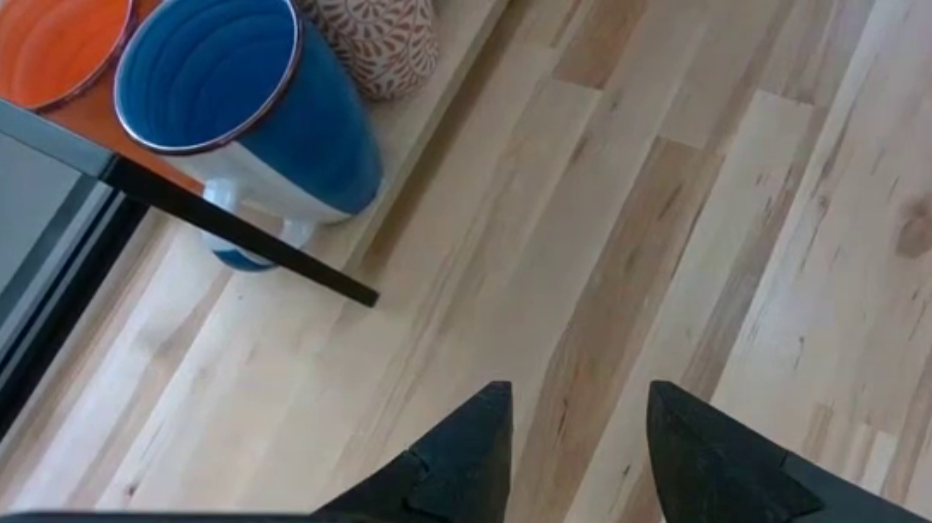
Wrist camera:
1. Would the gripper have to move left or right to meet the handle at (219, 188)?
left
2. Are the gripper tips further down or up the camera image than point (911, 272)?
down
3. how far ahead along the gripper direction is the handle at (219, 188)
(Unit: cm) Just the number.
14
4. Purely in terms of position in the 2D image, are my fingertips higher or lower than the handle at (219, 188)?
lower
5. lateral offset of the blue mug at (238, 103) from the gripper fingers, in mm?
left by 155
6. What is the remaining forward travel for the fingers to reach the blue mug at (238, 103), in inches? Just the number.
7
